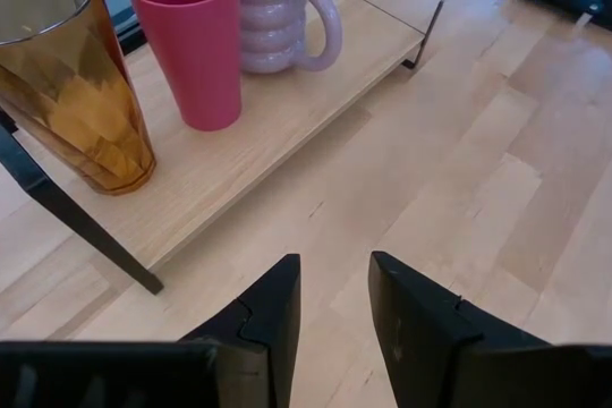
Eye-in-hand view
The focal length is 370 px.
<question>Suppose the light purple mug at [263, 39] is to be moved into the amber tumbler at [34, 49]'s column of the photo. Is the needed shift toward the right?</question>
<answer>no</answer>
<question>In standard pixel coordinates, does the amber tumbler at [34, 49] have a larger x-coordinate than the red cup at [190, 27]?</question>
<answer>no</answer>
